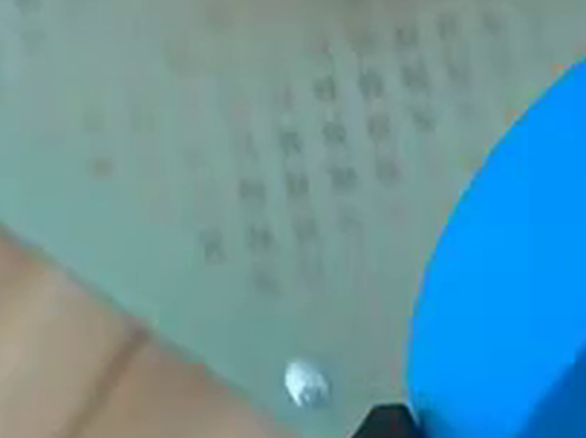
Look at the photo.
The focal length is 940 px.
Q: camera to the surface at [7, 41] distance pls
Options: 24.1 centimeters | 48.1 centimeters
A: 24.1 centimeters
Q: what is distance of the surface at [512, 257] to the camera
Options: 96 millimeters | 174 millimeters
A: 96 millimeters
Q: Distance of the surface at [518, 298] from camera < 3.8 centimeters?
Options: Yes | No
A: No
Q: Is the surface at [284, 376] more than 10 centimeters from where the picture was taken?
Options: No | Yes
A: Yes
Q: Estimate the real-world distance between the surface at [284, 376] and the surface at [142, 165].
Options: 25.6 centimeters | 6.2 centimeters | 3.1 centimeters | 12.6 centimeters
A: 6.2 centimeters
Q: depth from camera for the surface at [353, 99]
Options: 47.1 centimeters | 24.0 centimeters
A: 24.0 centimeters
